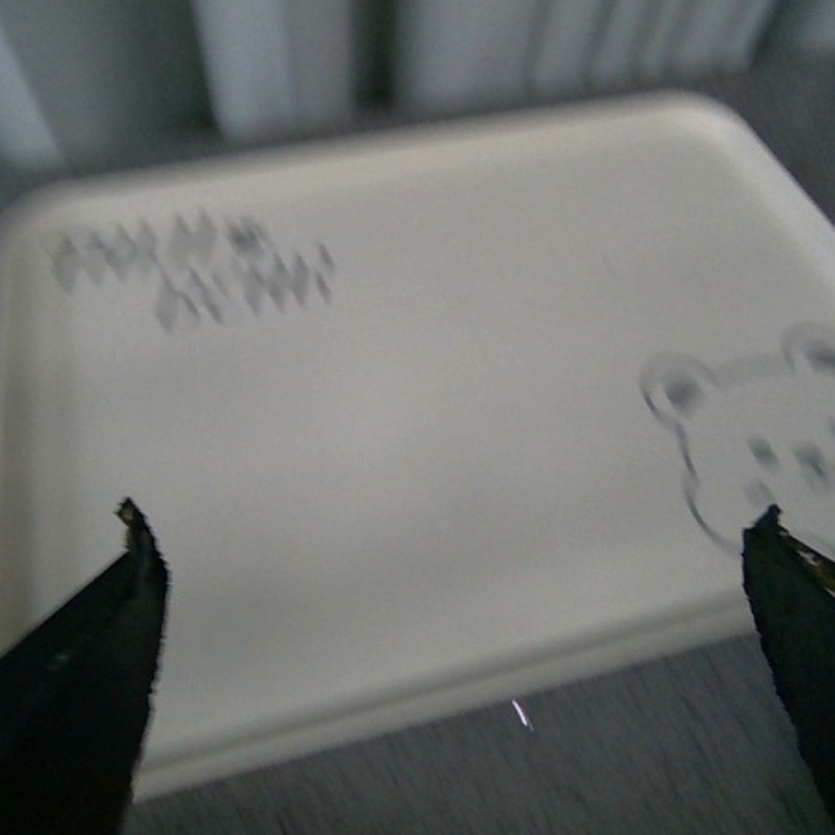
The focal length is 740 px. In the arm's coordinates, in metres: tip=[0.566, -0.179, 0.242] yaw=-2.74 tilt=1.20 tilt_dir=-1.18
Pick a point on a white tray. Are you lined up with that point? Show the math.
White tray: at (444, 483)
Going straight down, the gripper lands at: (384, 792)
Error right in the image: about 0.023 m
Error up in the image: about 0.108 m
Image right, in the arm's axes = (cos(yaw), sin(yaw)) = (cos(-2.74), sin(-2.74)) = (-0.920, -0.391)
Image up, in the arm's axes = (-sin(yaw), cos(yaw)) = (0.391, -0.920)
Move = error right * image right + error up * image up = 0.023 * (-0.920, -0.391) + 0.108 * (0.391, -0.920) = (0.021, -0.108) m
Target = tip + move = (0.566, -0.179) + (0.021, -0.108) = (0.587, -0.287) m
Distance to move = sqrt(0.021^2 + (-0.108)^2) = 0.110 m
Lined up (within 0.02 m)? 0.110 >= 0.02, so no
